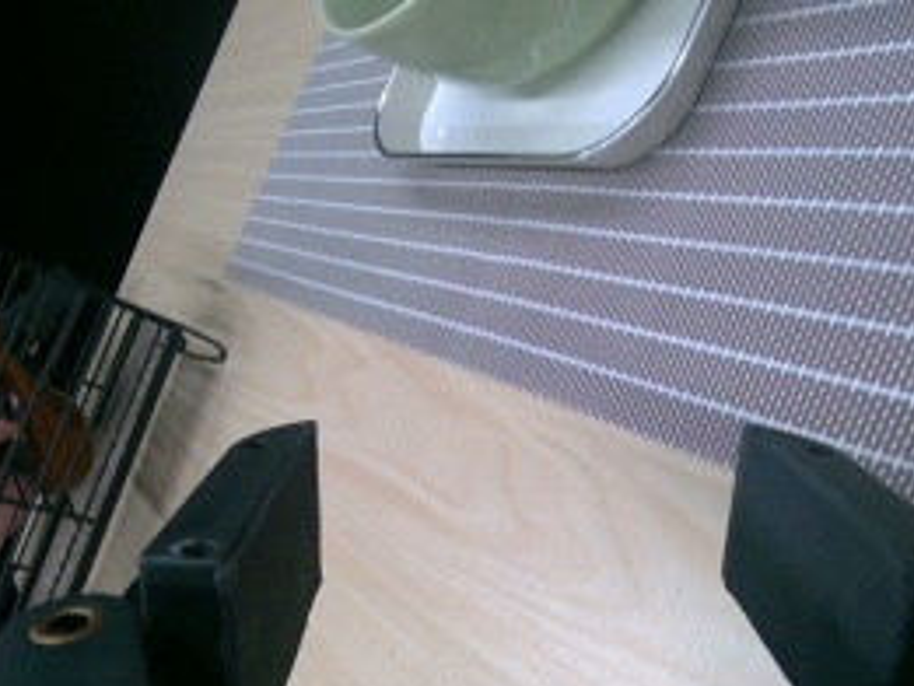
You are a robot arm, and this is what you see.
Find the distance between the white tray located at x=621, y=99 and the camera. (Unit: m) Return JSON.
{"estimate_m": 0.23}
